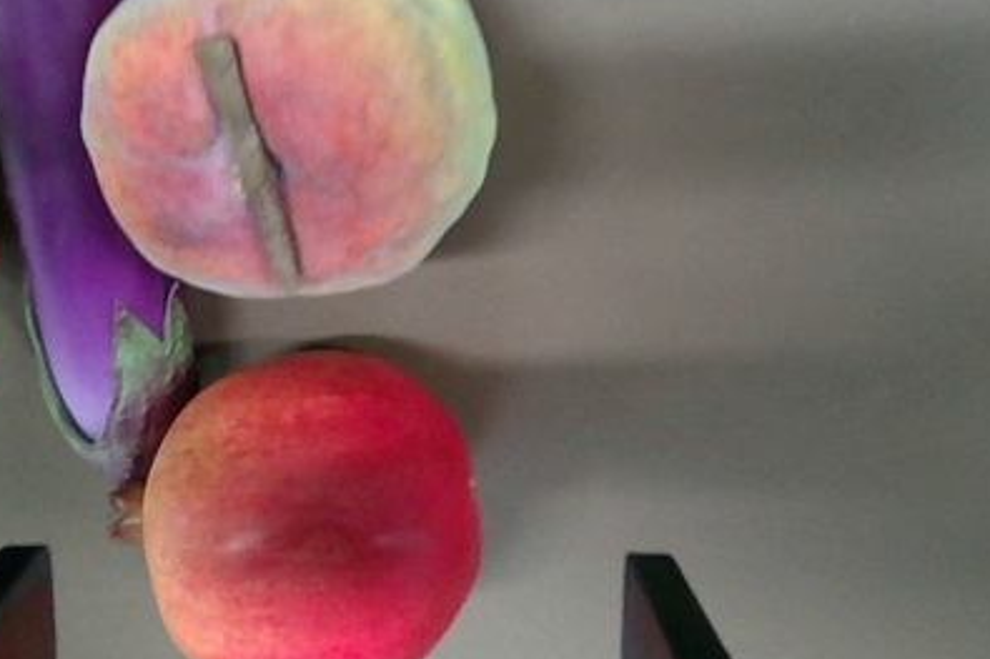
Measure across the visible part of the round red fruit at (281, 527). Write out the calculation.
Actual size: about 7.3 cm
Endpoints: (147, 550), (478, 495)
Size in the image = sqrt((478 - 147)^2 + (550 - 495)^2) = 336 px
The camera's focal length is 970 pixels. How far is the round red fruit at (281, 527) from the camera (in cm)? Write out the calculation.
Distance from the camera = focal length * actual size / size in the image = 970 * 7.3 / 336 = 21.1 cm
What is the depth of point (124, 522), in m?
0.23
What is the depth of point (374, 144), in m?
0.17
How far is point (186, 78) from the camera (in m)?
0.17
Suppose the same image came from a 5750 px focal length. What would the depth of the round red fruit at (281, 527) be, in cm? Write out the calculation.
Distance from the camera = focal length * actual size / size in the image = 5750 * 7.3 / 336 = 124.9 cm
